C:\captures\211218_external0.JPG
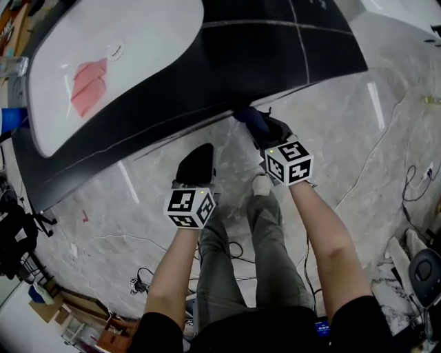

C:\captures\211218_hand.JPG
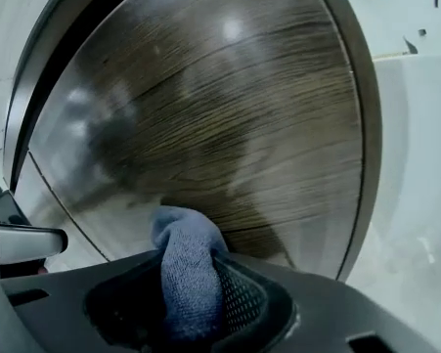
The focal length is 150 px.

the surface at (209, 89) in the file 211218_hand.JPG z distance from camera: 8.2 centimeters.
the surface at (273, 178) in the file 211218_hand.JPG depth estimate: 10.2 centimeters.
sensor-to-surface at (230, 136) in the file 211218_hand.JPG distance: 9.5 centimeters.
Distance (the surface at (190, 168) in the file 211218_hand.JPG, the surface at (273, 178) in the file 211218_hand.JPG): 6.0 centimeters.
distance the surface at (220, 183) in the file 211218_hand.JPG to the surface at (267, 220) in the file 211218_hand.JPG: 5.0 centimeters.
